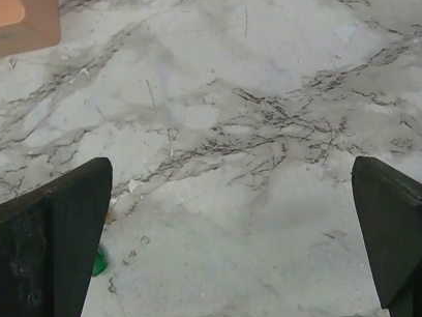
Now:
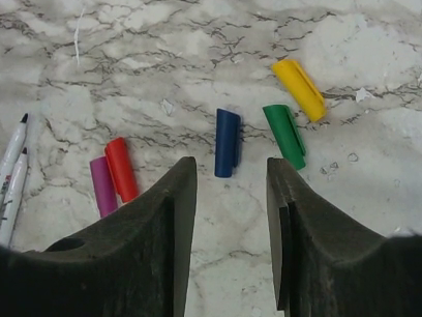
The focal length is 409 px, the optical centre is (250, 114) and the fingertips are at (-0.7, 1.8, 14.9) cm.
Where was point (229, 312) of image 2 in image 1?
out of view
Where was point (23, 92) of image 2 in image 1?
out of view
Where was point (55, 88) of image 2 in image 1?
out of view
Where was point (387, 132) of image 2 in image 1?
[163, 207]
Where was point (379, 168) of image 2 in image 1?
[168, 240]
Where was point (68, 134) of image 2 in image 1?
out of view
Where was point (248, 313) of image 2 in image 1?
out of view
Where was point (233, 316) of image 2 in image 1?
out of view
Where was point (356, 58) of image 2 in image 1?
[118, 158]
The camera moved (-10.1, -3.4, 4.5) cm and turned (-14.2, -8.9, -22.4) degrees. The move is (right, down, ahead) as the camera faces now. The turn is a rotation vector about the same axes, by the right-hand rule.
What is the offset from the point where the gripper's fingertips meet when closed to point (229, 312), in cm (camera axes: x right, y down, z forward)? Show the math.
Match in image 1: out of view, so can't triangulate
Depth: about 25.6 cm
Right of the camera = (x - centre x) * depth / focal length = (229 - 250) * 25.6 / 409 = -1.3 cm
Down from the camera = (y - centre y) * depth / focal length = (312 - 114) * 25.6 / 409 = 12.4 cm
Offset = (right, down, depth) - fingertips = (-1.3, 12.4, 25.6) - (-0.7, 1.8, 14.9) = (-0.6, 10.6, 10.7) cm
Between the fingers? no
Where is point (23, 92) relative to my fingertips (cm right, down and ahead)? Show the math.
Match in image 1: out of view, so can't triangulate
Depth: about 28.8 cm
Right of the camera: about -16.2 cm
Down from the camera: about -1.6 cm
Offset = (right, down, depth) - fingertips = (-16.2, -1.6, 28.8) - (-0.7, 1.8, 14.9) = (-15.5, -3.4, 13.9) cm
Between the fingers? no
